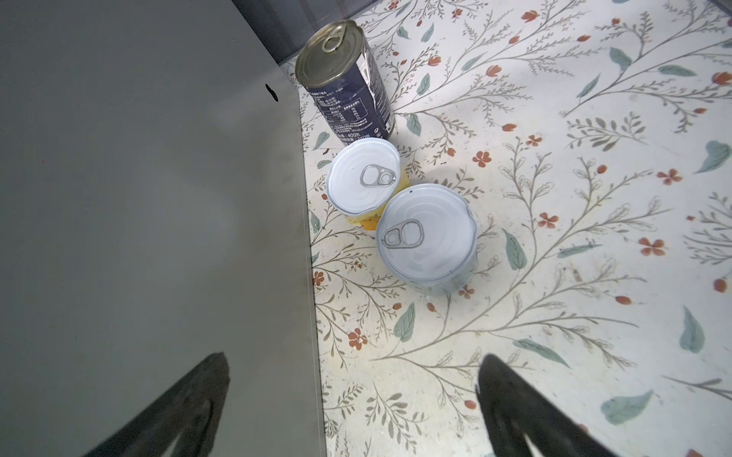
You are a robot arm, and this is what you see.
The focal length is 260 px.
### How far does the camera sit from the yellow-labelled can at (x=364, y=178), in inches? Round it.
Its depth is about 9 in.

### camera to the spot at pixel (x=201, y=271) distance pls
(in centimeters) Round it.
Approximately 17 cm.

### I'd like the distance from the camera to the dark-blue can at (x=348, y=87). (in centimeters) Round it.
The camera is 24 cm from the dark-blue can at (x=348, y=87).

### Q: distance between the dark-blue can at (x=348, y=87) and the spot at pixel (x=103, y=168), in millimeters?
It comes to 189 mm.

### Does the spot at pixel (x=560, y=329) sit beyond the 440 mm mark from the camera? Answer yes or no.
no

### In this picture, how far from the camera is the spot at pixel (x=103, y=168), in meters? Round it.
Close to 0.13 m.

